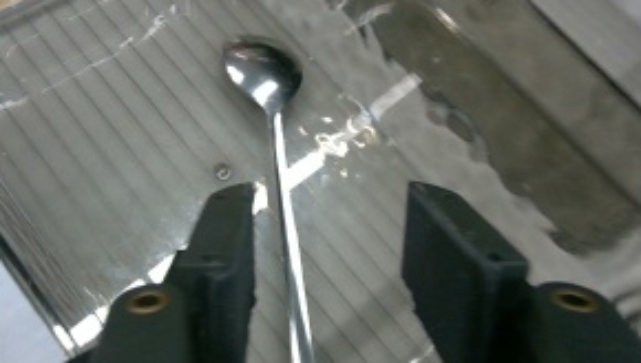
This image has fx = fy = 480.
**Compared to the spot at pixel (113, 23), how much farther from the lens is the spot at pixel (591, 36)?**
about 65 mm

**ok so the spot at pixel (166, 306) and the spot at pixel (341, 242), which one is further away from the camera in this shot**
the spot at pixel (341, 242)

**How far from the spot at pixel (381, 213) is the spot at pixel (206, 105)?**
about 94 mm

**What distance separates the spot at pixel (266, 268) from the camera?**
about 197 mm

**From the camera, how far is the spot at pixel (206, 105)?**
about 220 mm

**What's the range from the camera to the spot at pixel (381, 213)?**
about 218 mm

**How far is the spot at pixel (341, 242) from the spot at pixel (591, 36)?**
about 203 mm

